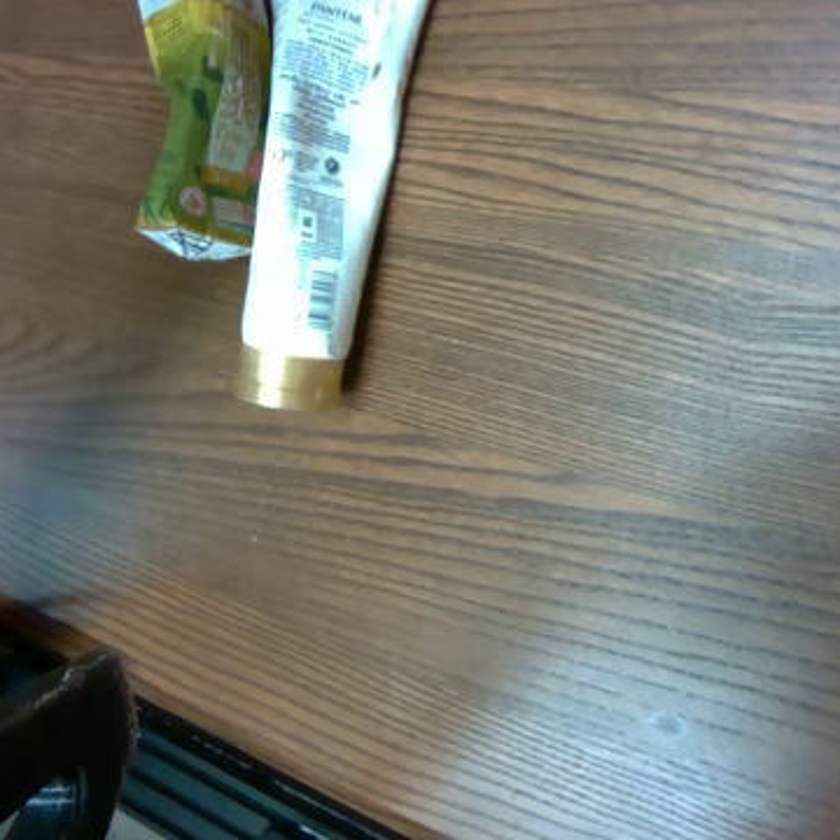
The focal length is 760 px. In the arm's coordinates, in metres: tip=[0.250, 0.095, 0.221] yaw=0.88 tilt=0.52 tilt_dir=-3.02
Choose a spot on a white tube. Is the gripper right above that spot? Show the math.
White tube: at (341, 38)
Going straight down, the gripper lands at: (716, 461)
Offset right in the image ≈ -0.155 m
Offset up in the image ≈ 0.178 m
Image right, in the arm's axes = (cos(yaw), sin(yaw)) = (cos(0.88), sin(0.88)) = (0.637, 0.771)
Image up, in the arm's axes = (-sin(yaw), cos(yaw)) = (-0.771, 0.637)
Move = offset right · image right + offset up · image up = -0.155 · (0.637, 0.771) + 0.178 · (-0.771, 0.637) = (-0.236, -0.006) m
Target = tip + move = (0.250, 0.095) + (-0.236, -0.006) = (0.014, 0.089) m
Length of the move = √((-0.236)² + (-0.006)²) = 0.236 m
Lined up (within 0.02 m)? 0.236 ≥ 0.02, so no
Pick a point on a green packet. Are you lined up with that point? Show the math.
Green packet: at (206, 194)
Going straight down, the gripper lands at: (716, 461)
Offset right in the image ≈ -0.233 m
Offset up in the image ≈ 0.119 m
Image right, in the arm's axes = (cos(yaw), sin(yaw)) = (cos(0.88), sin(0.88)) = (0.637, 0.771)
Image up, in the arm's axes = (-sin(yaw), cos(yaw)) = (-0.771, 0.637)
Move = offset right · image right + offset up · image up = -0.233 · (0.637, 0.771) + 0.119 · (-0.771, 0.637) = (-0.240, -0.104) m
Target = tip + move = (0.250, 0.095) + (-0.240, -0.104) = (0.010, -0.009) m
Length of the move = √((-0.240)² + (-0.104)²) = 0.262 m
Lined up (within 0.02 m)? 0.262 ≥ 0.02, so no
